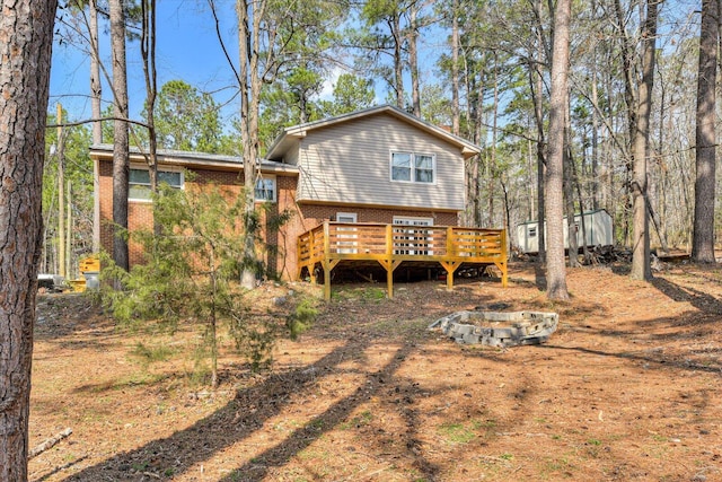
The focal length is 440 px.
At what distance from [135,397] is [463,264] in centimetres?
1147

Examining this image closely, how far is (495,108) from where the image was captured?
27484mm

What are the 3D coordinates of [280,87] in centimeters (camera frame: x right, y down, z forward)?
(-462, -878, 2497)

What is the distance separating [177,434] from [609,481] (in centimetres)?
366

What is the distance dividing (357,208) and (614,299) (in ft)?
28.6

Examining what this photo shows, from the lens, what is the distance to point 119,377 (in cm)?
581

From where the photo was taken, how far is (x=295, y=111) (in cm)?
2639

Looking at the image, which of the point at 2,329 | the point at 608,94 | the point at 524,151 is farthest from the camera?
the point at 524,151

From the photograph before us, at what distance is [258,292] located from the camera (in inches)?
424

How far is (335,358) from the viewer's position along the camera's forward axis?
668 centimetres

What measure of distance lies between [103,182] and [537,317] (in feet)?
39.9

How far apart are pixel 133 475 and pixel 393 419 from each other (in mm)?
2285

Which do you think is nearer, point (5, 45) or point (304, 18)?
point (5, 45)

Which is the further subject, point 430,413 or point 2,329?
point 430,413

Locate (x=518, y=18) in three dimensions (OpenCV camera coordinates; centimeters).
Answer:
(592, -836, 1641)

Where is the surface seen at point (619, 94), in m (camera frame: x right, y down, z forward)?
(13.10, -7.42, 22.08)

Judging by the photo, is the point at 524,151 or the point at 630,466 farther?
the point at 524,151

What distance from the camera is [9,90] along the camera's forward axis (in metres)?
2.29

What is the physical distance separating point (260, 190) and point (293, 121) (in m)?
13.0

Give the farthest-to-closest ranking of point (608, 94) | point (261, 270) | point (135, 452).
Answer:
point (608, 94), point (261, 270), point (135, 452)

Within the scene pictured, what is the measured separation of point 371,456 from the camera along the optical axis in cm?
355

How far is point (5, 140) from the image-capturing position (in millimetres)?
2252

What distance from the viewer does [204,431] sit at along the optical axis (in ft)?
13.9
